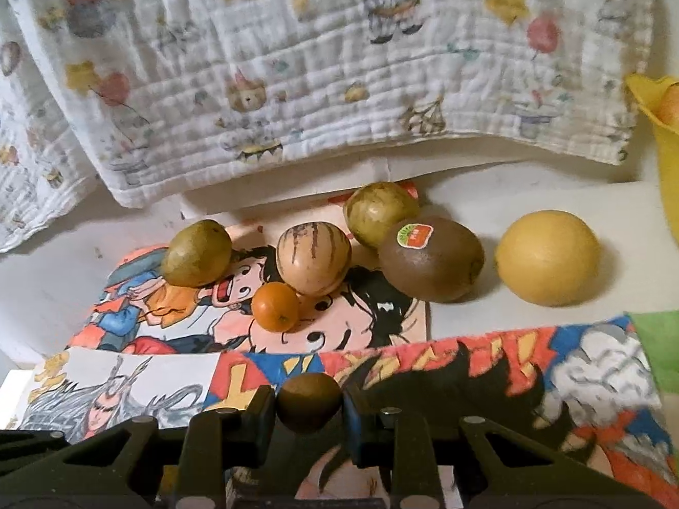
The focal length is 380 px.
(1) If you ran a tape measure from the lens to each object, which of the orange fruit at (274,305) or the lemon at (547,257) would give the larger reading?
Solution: the orange fruit
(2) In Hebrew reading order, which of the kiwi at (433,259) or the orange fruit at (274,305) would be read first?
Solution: the kiwi
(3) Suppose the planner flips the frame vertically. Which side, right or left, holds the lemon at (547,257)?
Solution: right
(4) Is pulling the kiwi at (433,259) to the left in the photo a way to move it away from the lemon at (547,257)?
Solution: yes
